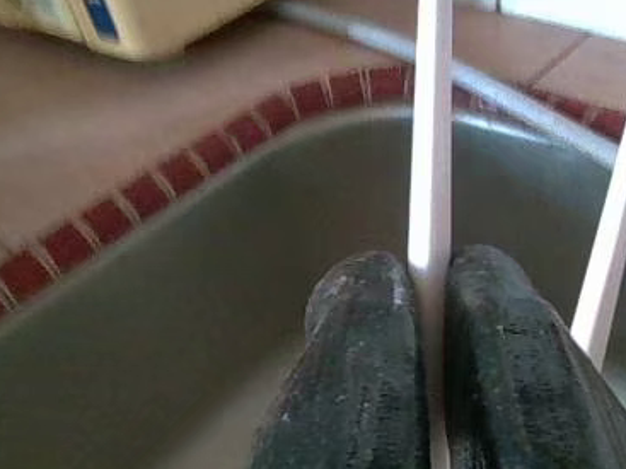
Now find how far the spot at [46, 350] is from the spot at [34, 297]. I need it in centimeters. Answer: 2.5 centimeters
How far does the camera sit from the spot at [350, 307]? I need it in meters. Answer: 0.074 meters
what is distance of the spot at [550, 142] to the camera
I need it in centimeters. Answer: 27.8 centimeters
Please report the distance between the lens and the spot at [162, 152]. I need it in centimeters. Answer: 32.0 centimeters
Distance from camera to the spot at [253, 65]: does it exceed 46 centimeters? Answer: nope
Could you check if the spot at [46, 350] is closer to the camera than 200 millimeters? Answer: nope
